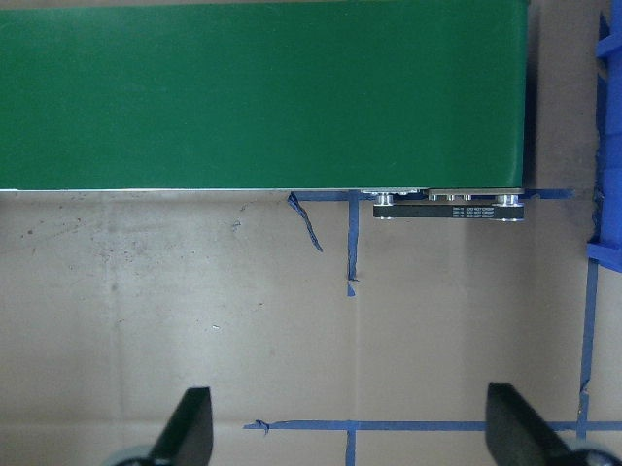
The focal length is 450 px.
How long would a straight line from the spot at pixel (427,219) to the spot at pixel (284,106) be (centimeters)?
18.1 centimeters
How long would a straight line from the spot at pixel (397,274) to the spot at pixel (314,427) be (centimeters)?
18.4 centimeters
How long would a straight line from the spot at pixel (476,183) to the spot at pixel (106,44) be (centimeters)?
32.8 centimeters
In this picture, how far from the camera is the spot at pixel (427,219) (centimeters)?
44.9 centimeters
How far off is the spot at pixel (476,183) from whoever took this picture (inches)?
14.8 inches
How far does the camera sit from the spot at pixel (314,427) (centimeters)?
47.5 centimeters
